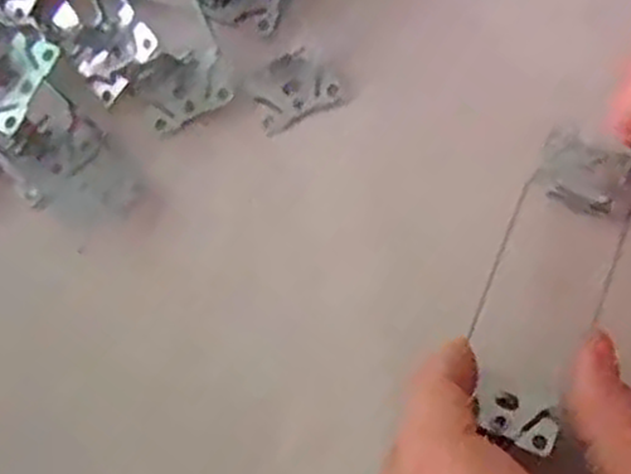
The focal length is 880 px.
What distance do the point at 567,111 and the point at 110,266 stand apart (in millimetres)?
166

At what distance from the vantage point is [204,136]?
31.9 cm

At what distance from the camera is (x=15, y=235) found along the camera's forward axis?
1.021 feet

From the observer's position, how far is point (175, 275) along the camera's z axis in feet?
1.00

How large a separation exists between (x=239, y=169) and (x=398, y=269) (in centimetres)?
6.8

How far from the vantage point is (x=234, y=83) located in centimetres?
31.6

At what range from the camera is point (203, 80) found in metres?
0.32

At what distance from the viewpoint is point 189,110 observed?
12.61 inches

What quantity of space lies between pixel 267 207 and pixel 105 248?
57mm

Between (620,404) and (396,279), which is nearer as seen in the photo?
(620,404)

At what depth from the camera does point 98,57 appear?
12.84 inches

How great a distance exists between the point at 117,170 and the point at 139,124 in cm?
1.8

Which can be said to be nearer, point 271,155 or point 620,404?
point 620,404

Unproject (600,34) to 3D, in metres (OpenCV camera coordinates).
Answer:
(0.103, -0.073, 0.313)

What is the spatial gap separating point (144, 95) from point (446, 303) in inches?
5.20

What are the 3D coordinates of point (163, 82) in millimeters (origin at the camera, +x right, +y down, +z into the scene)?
(-54, -55, 323)

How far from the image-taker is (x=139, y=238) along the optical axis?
31.1 cm

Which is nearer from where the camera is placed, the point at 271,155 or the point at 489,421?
the point at 489,421

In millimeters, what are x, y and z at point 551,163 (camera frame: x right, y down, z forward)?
(80, -25, 294)

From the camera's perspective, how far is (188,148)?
319 mm

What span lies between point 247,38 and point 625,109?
137 millimetres
